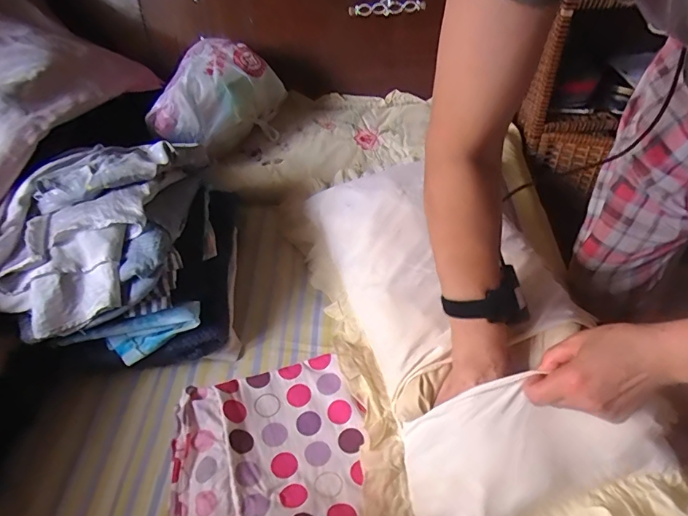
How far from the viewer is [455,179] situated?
0.426 m

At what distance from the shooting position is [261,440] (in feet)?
1.829

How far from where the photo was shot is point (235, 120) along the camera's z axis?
0.884 meters

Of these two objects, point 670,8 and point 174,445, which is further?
point 174,445

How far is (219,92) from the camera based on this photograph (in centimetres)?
84.0

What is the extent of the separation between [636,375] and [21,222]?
0.738 meters

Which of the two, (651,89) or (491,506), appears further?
(651,89)

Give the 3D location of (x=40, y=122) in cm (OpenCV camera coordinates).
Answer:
(-45.3, -20.2, 66.2)

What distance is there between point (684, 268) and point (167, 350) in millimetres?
824

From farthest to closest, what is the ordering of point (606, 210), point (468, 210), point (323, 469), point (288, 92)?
point (288, 92) → point (606, 210) → point (323, 469) → point (468, 210)

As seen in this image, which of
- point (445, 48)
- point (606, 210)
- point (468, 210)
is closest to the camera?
point (445, 48)

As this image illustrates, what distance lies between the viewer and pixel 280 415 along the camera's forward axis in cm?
57.9

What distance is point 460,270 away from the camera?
455 millimetres

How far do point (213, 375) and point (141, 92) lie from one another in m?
0.641

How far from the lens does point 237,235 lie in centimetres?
79.4

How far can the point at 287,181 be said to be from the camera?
899mm

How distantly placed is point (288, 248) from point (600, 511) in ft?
1.882

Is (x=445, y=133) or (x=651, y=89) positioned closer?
(x=445, y=133)

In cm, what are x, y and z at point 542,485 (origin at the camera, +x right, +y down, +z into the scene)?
(20.3, 23.2, 45.2)

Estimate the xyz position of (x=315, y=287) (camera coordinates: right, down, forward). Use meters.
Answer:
(-0.048, 0.049, 0.735)

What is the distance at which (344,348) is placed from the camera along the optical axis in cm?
61.3

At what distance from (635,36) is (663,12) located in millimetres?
893

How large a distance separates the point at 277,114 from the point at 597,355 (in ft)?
2.607
